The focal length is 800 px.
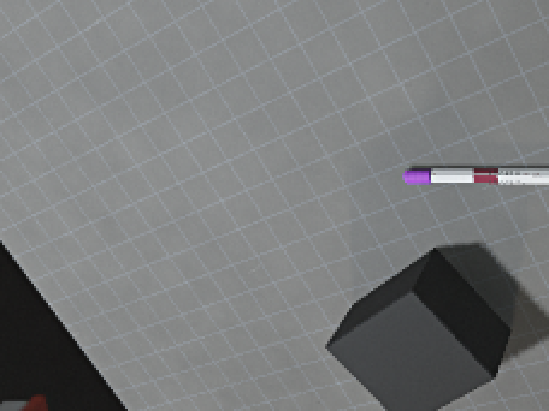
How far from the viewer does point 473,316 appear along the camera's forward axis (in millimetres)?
394

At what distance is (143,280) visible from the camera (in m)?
0.511

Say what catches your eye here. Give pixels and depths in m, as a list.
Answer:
- box (422,340): 0.386 m

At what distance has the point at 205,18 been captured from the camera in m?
0.405

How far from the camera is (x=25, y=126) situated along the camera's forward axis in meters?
0.493

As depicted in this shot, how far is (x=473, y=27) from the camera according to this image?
344 mm
